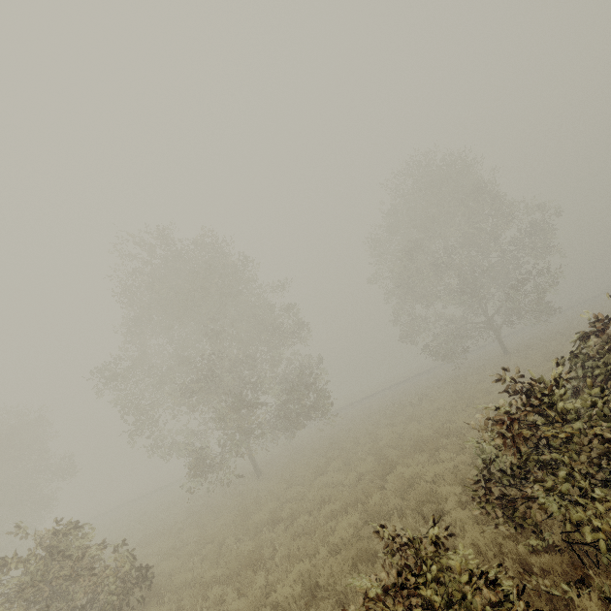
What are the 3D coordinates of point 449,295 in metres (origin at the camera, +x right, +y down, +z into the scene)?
(11.78, -0.81, 25.41)

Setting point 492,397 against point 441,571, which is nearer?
point 441,571

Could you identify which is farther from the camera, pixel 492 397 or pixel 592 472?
pixel 492 397

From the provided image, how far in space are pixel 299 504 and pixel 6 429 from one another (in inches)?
1078

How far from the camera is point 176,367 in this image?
21789 millimetres

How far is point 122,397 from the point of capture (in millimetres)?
19209

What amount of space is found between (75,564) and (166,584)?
3.33 metres

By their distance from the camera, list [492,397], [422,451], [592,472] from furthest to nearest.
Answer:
[492,397], [422,451], [592,472]

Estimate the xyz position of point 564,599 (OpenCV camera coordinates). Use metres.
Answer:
(3.51, 3.98, 4.19)

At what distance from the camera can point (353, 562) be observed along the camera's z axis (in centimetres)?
675

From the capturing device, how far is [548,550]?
522 cm

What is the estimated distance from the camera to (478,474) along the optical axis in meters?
5.35

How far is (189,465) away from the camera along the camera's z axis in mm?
16942

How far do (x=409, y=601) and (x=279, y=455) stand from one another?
22872 mm

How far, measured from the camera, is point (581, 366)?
6.41 m

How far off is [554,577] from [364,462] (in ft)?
34.2

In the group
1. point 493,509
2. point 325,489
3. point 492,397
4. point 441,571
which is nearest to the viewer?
point 441,571

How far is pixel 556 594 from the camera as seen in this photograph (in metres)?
3.94

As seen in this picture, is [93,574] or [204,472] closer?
[93,574]

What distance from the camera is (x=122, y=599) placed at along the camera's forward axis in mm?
8482

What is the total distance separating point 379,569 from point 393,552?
2.69m
